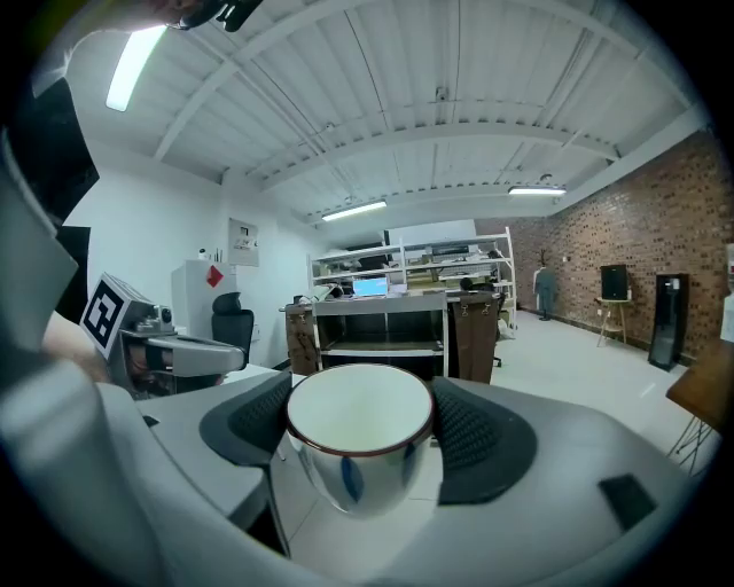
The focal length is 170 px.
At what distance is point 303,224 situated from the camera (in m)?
3.572

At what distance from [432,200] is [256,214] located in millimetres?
3028

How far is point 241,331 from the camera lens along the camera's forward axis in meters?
1.109

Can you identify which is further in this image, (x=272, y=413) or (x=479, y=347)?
(x=479, y=347)

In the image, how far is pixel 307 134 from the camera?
4.849ft

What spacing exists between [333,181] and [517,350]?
3.980m

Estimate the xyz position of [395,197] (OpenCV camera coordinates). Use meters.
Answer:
(0.636, -1.840, 3.117)

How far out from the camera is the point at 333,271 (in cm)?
376.8

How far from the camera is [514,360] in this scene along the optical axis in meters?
1.831

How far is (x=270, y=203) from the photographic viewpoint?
236.0 cm

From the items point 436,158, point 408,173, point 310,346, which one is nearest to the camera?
point 310,346

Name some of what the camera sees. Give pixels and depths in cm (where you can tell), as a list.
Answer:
- cup (360, 459)
- cart (385, 307): 88.9 cm

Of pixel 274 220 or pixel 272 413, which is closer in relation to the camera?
pixel 272 413

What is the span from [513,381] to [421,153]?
3041mm

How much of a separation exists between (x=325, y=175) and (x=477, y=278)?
114.86 inches

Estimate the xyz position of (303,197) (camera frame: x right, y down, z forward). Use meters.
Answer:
(-1.096, -1.741, 2.888)

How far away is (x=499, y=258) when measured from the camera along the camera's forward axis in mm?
2519

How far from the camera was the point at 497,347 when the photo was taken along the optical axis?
2.358m
